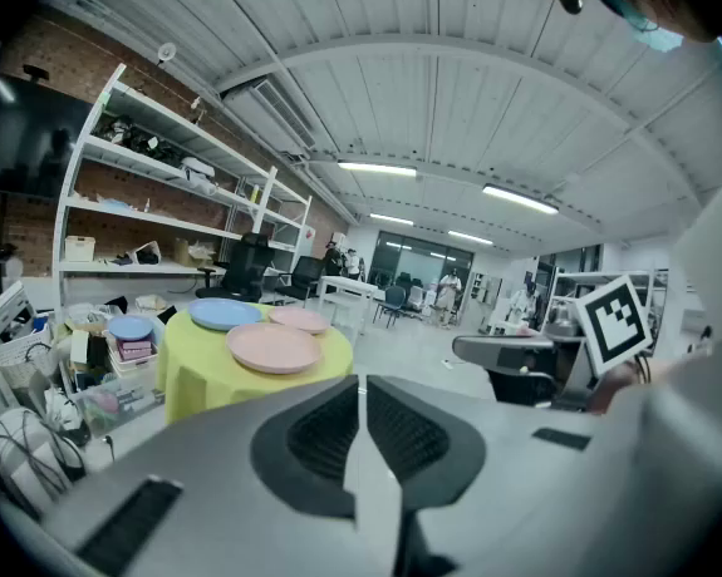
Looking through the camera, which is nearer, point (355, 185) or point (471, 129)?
point (471, 129)

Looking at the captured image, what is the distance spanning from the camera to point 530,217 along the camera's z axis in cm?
299.2

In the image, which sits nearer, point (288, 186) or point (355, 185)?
point (288, 186)

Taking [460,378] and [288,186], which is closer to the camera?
[460,378]

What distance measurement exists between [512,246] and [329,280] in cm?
579.7

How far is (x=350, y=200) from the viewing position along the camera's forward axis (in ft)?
15.915

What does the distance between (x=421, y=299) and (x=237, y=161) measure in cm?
479.8

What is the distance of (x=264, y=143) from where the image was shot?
2.245 metres

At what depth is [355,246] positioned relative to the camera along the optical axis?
5.501m

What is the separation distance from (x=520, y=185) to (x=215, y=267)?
14.316 feet

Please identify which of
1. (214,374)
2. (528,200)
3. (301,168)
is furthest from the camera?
(301,168)

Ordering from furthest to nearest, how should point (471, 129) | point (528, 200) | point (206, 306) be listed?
point (528, 200) → point (471, 129) → point (206, 306)

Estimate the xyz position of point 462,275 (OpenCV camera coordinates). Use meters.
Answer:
(2.871, -0.364, 4.960)

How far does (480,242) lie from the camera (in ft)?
16.382

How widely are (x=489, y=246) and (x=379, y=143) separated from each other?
4.641 m

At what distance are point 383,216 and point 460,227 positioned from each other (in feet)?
7.358

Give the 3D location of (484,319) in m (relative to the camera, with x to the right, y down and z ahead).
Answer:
(3.754, 0.959, 5.166)

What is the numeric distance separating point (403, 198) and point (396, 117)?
2.496 m

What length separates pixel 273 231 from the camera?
3.201 metres

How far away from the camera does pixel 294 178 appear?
132.65 inches

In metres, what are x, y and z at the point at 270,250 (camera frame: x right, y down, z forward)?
(-1.010, -0.425, 1.976)

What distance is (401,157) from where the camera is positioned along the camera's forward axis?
2649 millimetres

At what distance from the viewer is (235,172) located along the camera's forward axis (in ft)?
6.737
